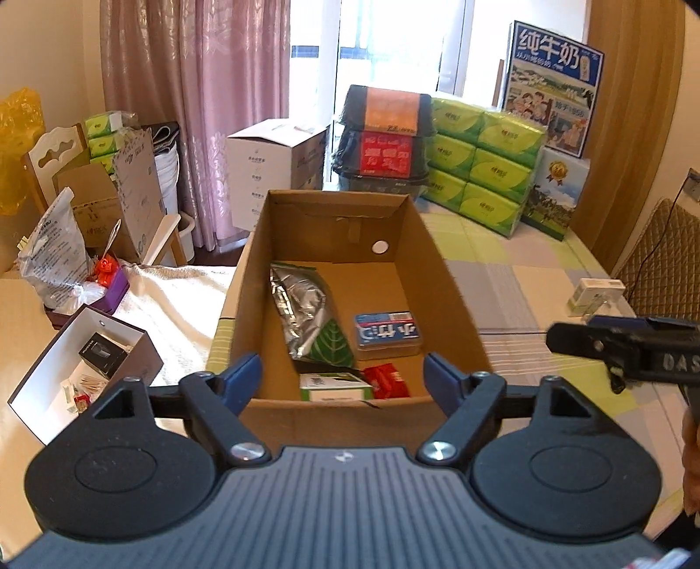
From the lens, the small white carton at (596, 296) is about 44.6 centimetres away.
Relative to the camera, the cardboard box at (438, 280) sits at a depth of 37.0 centimetres.
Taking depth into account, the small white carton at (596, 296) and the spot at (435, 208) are 41.3 centimetres apart.
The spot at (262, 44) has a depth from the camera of 115.3 centimetres.
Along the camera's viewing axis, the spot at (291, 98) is 151.6 centimetres out.
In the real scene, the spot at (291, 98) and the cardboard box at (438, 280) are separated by 153.4 centimetres, point to point.
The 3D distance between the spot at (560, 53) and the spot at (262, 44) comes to 121.9 centimetres.
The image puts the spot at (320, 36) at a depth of 130.1 centimetres.
